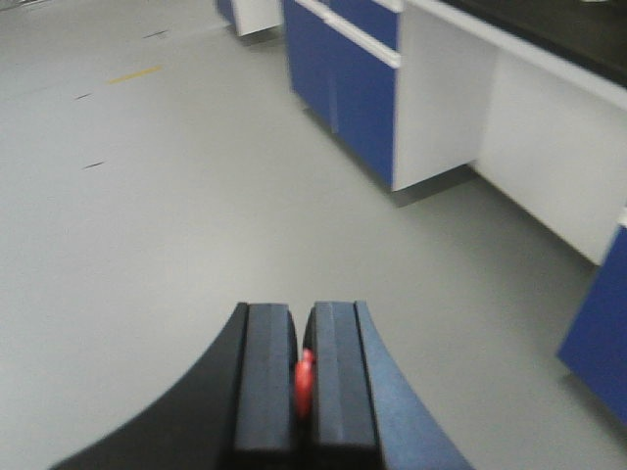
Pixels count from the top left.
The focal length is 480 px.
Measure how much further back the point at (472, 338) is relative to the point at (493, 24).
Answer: 34 centimeters
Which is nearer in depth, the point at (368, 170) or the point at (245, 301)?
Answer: the point at (245, 301)
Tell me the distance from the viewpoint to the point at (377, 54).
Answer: 131 centimeters
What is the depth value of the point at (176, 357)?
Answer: 124 centimeters
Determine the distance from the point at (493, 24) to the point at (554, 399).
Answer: 81 centimeters
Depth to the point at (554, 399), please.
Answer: 108 centimeters
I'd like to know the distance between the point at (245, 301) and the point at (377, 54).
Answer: 77 centimeters
